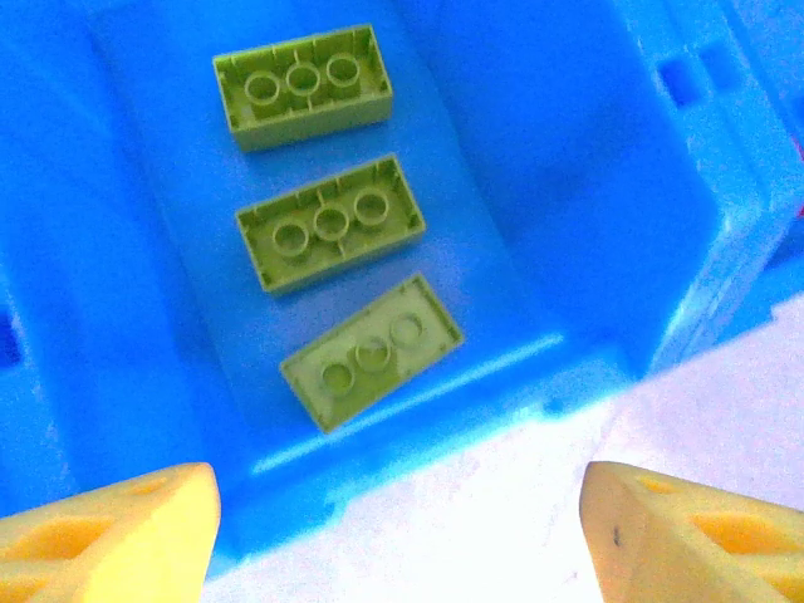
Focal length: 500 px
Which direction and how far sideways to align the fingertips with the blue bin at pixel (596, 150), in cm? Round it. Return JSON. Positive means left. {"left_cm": -5}
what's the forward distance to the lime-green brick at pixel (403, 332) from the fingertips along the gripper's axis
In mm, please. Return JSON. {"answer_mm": 97}
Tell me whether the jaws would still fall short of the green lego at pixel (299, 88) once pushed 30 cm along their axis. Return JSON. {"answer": false}
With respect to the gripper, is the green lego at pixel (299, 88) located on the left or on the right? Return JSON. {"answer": "left"}
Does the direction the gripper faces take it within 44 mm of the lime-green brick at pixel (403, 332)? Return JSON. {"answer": true}
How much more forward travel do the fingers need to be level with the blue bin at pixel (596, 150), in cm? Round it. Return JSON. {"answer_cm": 6}
